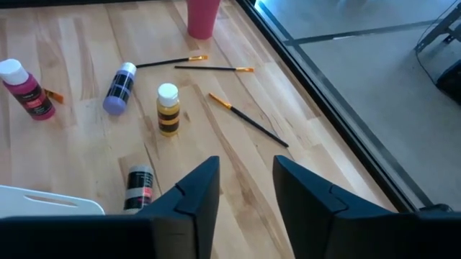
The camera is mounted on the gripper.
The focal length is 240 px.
Operator: Shove the yellow bottle near (167, 99) toward the dark-handled paintbrush near (242, 69): does it go right or left in this picture?
Robot: right
Operator: Suppose the yellow bottle near (167, 99) and the dark-handled paintbrush near (242, 69) were shifted, keeping their distances from the camera, so it looked straight through both. Which would be at the back, the dark-handled paintbrush near (242, 69) or the yellow bottle near (167, 99)?
Robot: the dark-handled paintbrush
Operator: To push the yellow bottle near (167, 99) closer to the dark-handled paintbrush near (242, 69), which way in the camera image should the gripper shove it, left or right?
Robot: right
Operator: Suppose the lens is sharp at the distance of the dark-handled paintbrush near (242, 69). Is the yellow bottle near (167, 99) blurry from being behind the focus or in front of the focus?
Robot: in front of the focus
